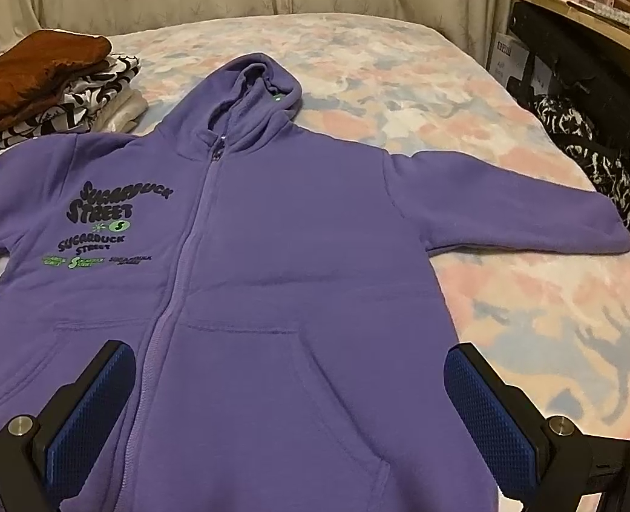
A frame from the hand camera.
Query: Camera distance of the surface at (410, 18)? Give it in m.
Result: The depth is 1.437 m.
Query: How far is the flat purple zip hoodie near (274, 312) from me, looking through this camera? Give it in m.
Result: Roughly 0.318 m.
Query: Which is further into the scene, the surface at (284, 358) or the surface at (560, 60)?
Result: The surface at (560, 60).
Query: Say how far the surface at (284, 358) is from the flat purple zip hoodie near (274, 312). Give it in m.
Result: About 0.044 m apart.
